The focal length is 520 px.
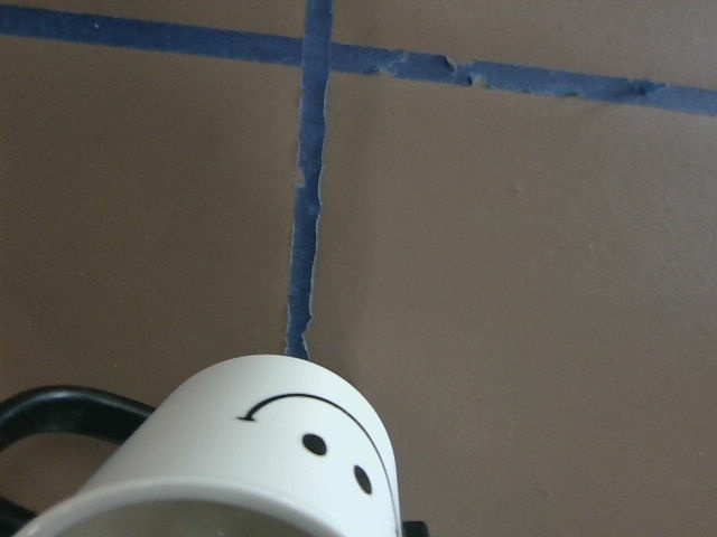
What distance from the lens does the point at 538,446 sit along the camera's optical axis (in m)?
0.217

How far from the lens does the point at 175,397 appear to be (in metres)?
0.127

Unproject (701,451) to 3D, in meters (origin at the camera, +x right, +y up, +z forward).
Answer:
(0.150, -0.079, 0.226)

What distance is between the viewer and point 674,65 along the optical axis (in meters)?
0.201

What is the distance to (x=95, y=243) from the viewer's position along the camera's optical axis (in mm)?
186

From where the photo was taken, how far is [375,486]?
0.119 metres

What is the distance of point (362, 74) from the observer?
188 mm

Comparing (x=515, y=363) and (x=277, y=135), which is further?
(x=515, y=363)

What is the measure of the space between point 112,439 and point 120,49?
0.136 m

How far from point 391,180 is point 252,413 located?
0.358ft

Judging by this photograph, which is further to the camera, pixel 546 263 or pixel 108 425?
pixel 546 263

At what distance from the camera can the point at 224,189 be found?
189mm

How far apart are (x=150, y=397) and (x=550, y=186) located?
0.568 feet

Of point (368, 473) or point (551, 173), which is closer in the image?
point (368, 473)

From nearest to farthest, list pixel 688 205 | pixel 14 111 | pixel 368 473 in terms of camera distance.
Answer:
pixel 368 473 < pixel 14 111 < pixel 688 205

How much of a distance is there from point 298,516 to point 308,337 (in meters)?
0.112

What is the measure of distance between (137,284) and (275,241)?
52mm

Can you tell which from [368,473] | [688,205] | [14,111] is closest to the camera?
[368,473]

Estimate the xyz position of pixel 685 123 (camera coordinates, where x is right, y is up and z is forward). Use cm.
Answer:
(12.9, 5.8, 20.5)

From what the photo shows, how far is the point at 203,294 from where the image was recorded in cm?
19.3

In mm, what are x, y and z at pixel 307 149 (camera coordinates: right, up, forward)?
(-19, 44, 190)

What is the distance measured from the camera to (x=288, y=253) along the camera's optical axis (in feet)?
0.638

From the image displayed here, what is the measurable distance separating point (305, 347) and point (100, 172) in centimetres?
9.7
